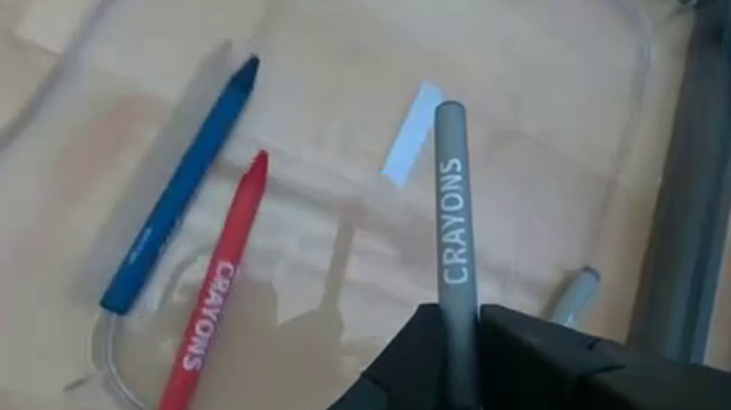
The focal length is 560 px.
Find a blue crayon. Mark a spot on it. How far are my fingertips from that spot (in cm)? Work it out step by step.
Where the fingertips would meet: pixel (469, 325), depth ≈ 10.9 cm
Blue crayon: pixel (181, 184), depth ≈ 16.7 cm
Ahead = object depth - fingertip depth = 16.7 - 10.9 = 5.8 cm
Right of the fingertips ≈ -8.2 cm
Down from the fingertips ≈ -3.3 cm
Distance = √(ahead² + right² + down²) = √(5.8² + (-8.2)² + (-3.3)²) = 10.6 cm
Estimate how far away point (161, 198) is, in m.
0.166
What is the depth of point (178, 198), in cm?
16.6
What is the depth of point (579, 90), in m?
0.227
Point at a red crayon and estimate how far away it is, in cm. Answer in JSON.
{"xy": [211, 296], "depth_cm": 16.5}
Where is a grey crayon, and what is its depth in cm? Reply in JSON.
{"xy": [453, 252], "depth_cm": 10.6}
